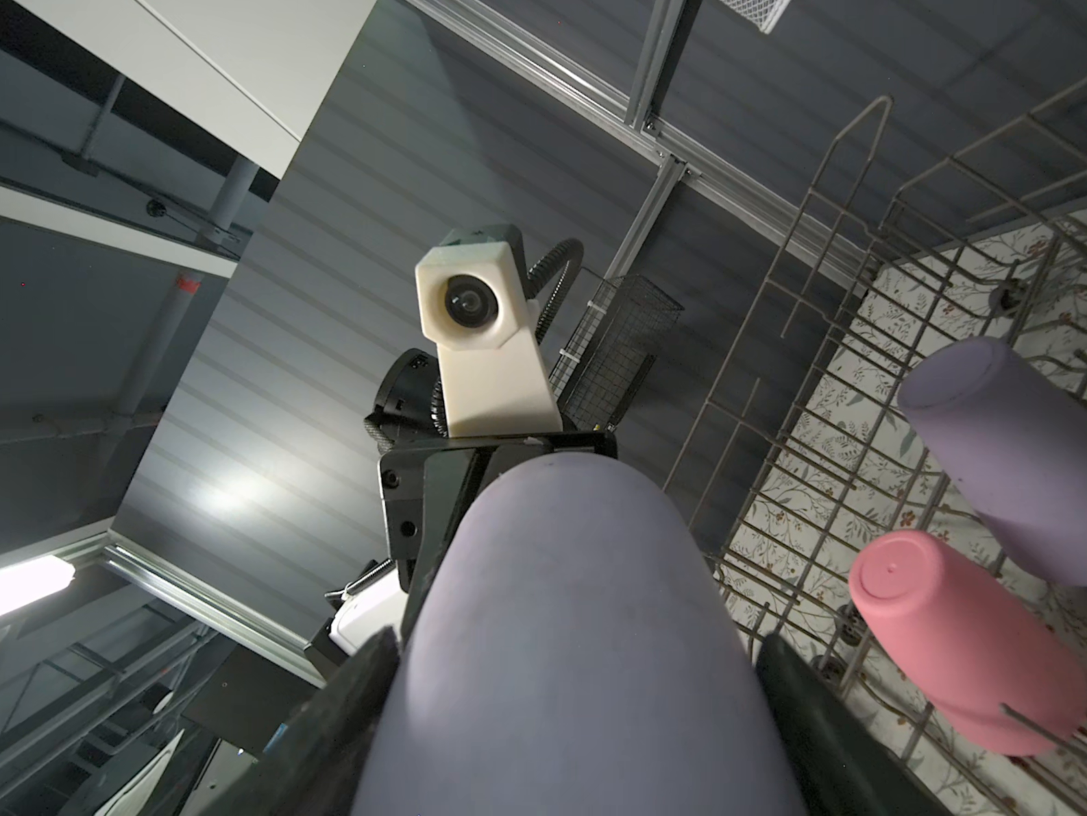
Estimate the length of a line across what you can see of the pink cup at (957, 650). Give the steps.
Actual size ≈ 6.9 cm
Opposite edges: (920, 688), (1014, 596)
Apparent size = √((1014 - 920)² + (688 - 596)²) = 132 px
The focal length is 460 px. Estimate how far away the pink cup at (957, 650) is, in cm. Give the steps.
Distance = focal length · actual size / apparent size = 460 · 6.9 / 132 = 24.0 cm
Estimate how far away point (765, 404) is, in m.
0.822
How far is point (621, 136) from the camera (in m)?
0.780
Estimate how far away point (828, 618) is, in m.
0.482
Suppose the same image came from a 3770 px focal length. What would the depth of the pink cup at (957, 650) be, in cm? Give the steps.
Distance = focal length · actual size / apparent size = 3770 · 6.9 / 132 = 197.1 cm
